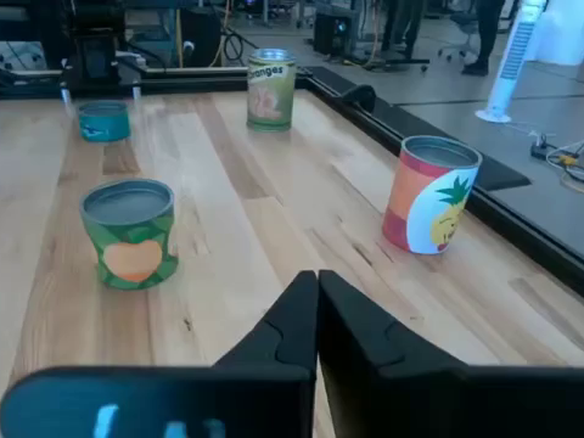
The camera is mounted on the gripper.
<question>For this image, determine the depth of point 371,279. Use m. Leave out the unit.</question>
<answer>0.320</answer>
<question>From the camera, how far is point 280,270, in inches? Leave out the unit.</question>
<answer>12.5</answer>
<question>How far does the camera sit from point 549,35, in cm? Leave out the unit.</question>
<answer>457.3</answer>
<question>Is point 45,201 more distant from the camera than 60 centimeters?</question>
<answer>nope</answer>
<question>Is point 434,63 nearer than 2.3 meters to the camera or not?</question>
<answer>nope</answer>
